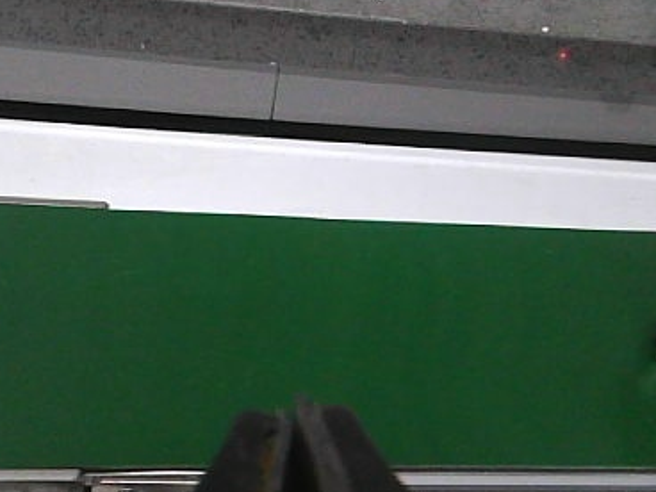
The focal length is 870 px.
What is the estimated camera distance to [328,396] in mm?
346

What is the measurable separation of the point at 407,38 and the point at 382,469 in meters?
0.501

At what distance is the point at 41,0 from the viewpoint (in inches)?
20.88

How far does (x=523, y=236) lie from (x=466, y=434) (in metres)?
0.141

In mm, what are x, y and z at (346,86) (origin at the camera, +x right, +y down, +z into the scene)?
(13, -109, 600)

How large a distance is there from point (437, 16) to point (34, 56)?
261 millimetres

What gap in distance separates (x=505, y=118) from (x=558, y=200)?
73 mm

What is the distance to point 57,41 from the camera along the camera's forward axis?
551 millimetres

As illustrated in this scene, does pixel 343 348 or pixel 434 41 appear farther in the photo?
pixel 434 41

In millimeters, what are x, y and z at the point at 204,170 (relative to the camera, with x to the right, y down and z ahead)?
(-82, -50, 572)

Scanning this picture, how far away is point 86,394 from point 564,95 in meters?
0.422

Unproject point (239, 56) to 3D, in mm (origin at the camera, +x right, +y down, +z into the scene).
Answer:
(-58, -124, 572)

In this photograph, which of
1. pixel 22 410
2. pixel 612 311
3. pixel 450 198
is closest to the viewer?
pixel 22 410

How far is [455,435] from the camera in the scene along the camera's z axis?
0.340 metres

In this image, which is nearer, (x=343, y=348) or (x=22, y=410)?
(x=22, y=410)

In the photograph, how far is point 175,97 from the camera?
59.2 cm

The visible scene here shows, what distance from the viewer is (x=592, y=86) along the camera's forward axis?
0.614 meters

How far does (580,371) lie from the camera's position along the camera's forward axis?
0.378 m

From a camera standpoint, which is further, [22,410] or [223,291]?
[223,291]

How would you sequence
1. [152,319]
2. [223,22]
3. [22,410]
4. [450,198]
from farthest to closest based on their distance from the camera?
[450,198]
[223,22]
[152,319]
[22,410]

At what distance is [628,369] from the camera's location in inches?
15.11

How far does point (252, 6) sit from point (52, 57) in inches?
5.26

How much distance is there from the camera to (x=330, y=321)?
1.245ft
